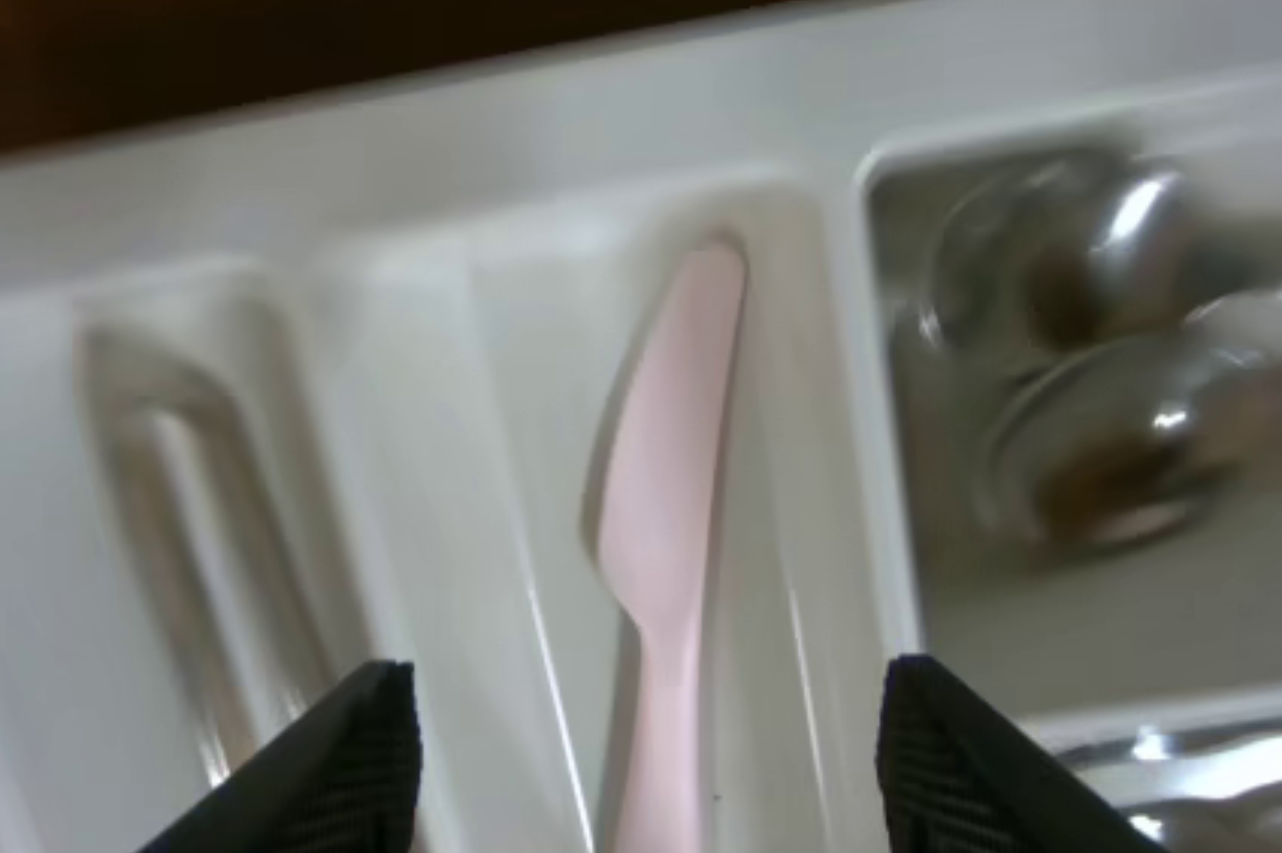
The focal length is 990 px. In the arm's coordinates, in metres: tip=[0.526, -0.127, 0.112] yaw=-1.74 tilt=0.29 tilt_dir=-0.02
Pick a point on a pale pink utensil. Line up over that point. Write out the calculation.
Pale pink utensil: pixel (657, 512)
Spot straight below the gripper: (673, 437)
Error right in the image: about -0.003 m
Error up in the image: about -0.017 m
Image right, in the arm's axes = (cos(yaw), sin(yaw)) = (cos(-1.74), sin(-1.74)) = (-0.168, -0.986)
Image up, in the arm's axes = (-sin(yaw), cos(yaw)) = (0.986, -0.168)
Move = error right * image right + error up * image up = -0.003 * (-0.168, -0.986) + (-0.017) * (0.986, -0.168) = (-0.016, 0.006) m
Goal = tip + move = (0.526, -0.127) + (-0.016, 0.006) = (0.510, -0.121) m
Length of the move = sqrt((-0.016)^2 + 0.006^2) = 0.017 m
Lined up already (within 0.02 m)? 0.017 < 0.02, so yes
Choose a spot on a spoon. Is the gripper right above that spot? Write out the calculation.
Spoon: pixel (1126, 437)
Spot straight below the gripper: (673, 437)
Error right in the image: about 0.084 m
Error up in the image: about 0.005 m
Image right, in the arm's axes = (cos(yaw), sin(yaw)) = (cos(-1.74), sin(-1.74)) = (-0.168, -0.986)
Image up, in the arm's axes = (-sin(yaw), cos(yaw)) = (0.986, -0.168)
Move = error right * image right + error up * image up = 0.084 * (-0.168, -0.986) + 0.005 * (0.986, -0.168) = (-0.009, -0.084) m
Goal = tip + move = (0.526, -0.127) + (-0.009, -0.084) = (0.517, -0.211) m
Length of the move = sqrt((-0.009)^2 + (-0.084)^2) = 0.084 m
Lined up (within 0.02 m)? 0.084 >= 0.02, so no
